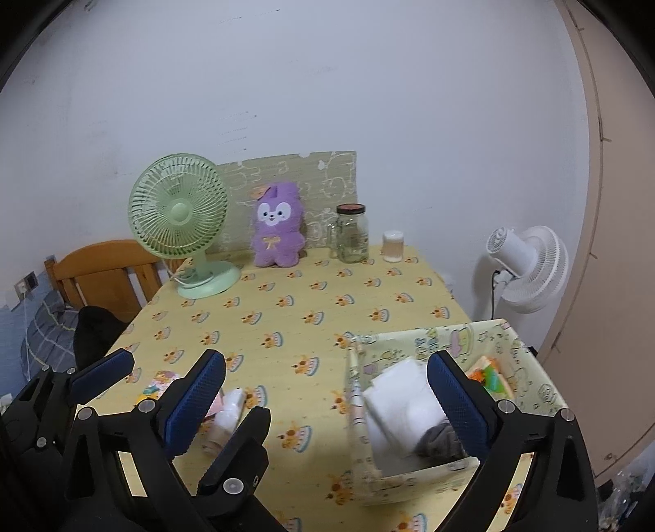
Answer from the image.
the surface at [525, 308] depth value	573 millimetres.
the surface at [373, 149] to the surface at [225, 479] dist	725 millimetres.
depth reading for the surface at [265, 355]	374 millimetres.
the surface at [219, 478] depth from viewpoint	61 millimetres.
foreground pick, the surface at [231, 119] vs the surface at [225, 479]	The surface at [225, 479].
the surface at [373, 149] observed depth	619 millimetres.
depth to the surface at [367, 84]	525 millimetres.
